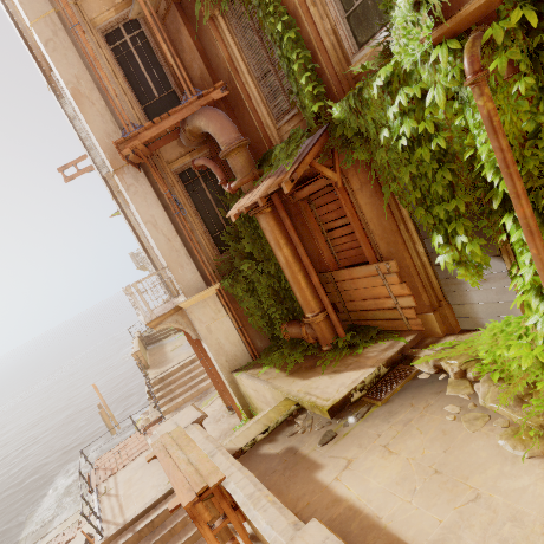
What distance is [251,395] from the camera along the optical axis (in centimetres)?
1009

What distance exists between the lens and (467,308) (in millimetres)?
7262

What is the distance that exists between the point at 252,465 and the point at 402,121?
6065mm

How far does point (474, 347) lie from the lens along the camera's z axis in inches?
255

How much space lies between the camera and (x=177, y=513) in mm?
9962

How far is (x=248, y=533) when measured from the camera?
4.82 metres

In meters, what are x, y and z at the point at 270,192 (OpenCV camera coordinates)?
(-0.07, -1.38, 6.89)

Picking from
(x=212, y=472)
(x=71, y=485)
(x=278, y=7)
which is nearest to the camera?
(x=212, y=472)

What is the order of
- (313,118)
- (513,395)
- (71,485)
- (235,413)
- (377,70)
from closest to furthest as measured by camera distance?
(513,395), (377,70), (313,118), (235,413), (71,485)

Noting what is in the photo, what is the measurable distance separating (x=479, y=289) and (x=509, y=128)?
2.45 meters

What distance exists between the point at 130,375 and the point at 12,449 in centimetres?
1900

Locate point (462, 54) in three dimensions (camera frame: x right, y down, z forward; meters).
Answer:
(2.31, -2.63, 5.14)

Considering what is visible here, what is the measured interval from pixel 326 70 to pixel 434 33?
2112 mm

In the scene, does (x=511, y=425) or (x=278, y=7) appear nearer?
(x=511, y=425)

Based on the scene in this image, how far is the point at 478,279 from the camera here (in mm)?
6297

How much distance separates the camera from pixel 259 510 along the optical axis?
12.2 feet

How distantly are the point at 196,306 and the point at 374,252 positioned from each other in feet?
16.2

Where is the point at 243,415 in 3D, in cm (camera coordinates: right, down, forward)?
(-91, 440, 1113)

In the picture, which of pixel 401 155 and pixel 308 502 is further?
pixel 401 155

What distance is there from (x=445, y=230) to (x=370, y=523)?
4.37 m

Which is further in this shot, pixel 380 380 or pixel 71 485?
pixel 71 485

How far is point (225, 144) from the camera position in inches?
326

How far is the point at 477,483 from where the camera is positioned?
4.33 meters
